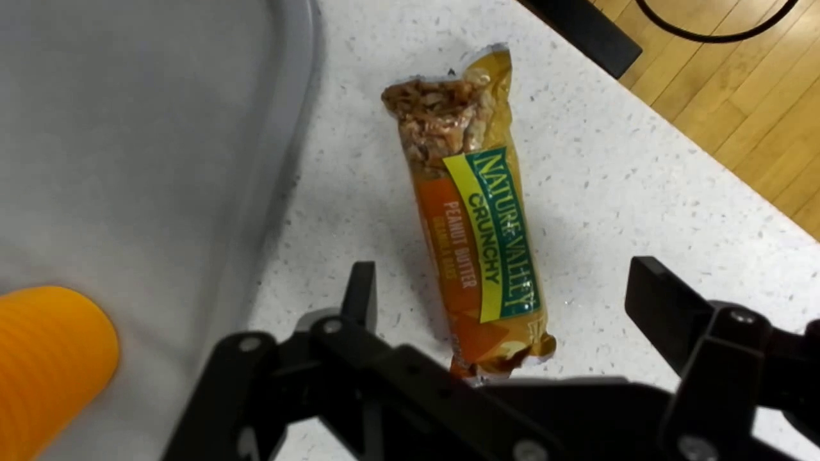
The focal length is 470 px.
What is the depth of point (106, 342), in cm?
21.0
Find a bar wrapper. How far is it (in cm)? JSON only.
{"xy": [451, 113], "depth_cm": 16.8}
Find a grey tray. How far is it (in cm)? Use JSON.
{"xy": [155, 85], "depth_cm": 19.1}
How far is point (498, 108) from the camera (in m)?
0.169
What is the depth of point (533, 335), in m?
0.185
